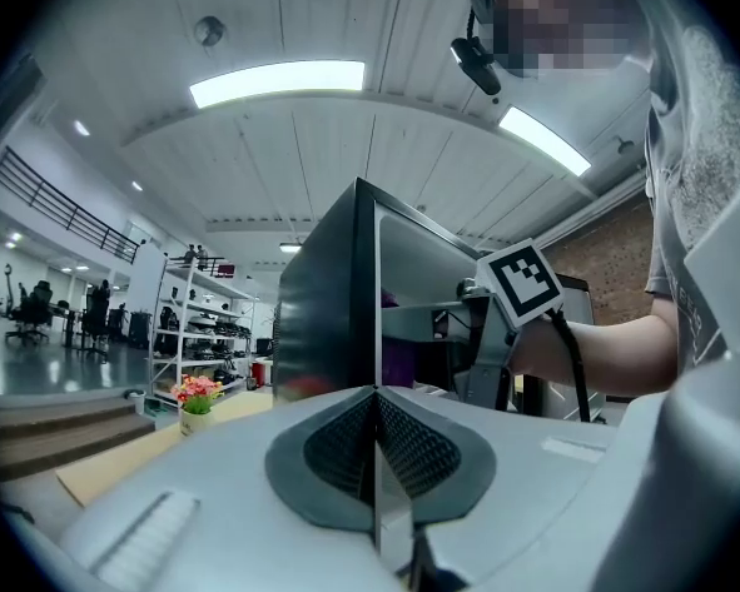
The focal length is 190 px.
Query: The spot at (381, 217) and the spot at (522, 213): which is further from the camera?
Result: the spot at (522, 213)
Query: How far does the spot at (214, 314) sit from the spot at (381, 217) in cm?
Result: 357 centimetres
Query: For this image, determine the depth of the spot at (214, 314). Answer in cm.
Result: 263 centimetres
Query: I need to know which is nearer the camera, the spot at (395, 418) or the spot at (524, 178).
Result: the spot at (395, 418)
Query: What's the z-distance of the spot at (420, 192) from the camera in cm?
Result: 219 centimetres
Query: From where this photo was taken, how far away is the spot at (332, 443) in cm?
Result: 7 centimetres
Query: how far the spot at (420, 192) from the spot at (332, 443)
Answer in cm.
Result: 262 centimetres
